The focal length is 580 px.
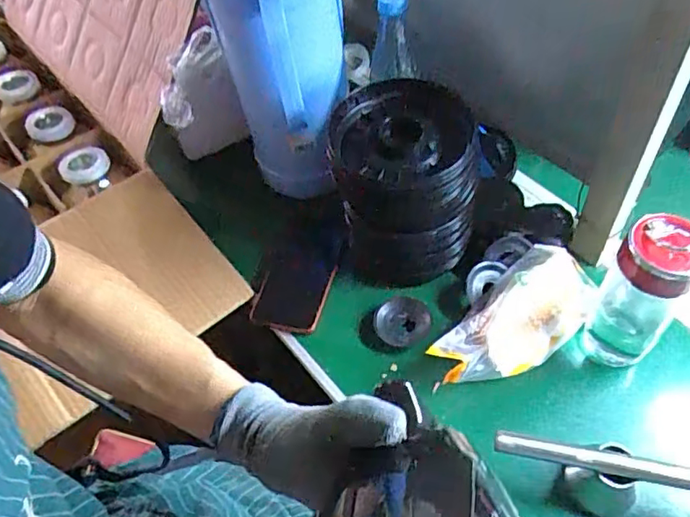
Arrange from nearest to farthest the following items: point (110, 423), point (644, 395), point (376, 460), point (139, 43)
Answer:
point (376, 460) < point (644, 395) < point (110, 423) < point (139, 43)

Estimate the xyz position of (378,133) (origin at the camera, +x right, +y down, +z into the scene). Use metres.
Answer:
(0.033, -0.122, 0.561)

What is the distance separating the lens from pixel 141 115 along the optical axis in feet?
2.32

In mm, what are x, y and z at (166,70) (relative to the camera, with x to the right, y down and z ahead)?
(-195, -207, 652)

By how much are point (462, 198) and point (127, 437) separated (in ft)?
1.41

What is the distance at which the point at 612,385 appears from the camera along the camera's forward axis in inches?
22.48

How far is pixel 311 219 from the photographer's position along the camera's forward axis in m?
0.66

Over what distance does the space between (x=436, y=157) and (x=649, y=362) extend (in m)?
0.30

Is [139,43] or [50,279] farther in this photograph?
[139,43]

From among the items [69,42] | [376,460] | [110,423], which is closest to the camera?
[376,460]

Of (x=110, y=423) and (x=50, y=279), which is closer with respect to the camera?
(x=50, y=279)

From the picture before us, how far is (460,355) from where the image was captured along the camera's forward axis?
0.53m

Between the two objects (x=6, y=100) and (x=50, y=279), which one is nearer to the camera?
(x=50, y=279)

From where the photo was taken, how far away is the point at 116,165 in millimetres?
774

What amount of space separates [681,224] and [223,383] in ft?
1.27

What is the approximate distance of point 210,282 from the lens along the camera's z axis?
0.67 m

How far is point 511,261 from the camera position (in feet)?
2.08

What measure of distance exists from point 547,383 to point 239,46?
45.7cm

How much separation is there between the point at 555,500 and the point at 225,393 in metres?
0.32

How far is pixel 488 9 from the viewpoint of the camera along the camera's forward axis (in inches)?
24.07

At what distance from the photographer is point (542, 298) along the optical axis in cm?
57.9

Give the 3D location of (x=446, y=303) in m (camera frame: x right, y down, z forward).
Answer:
(0.120, 0.053, 0.672)

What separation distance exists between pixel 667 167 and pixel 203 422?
0.71 m
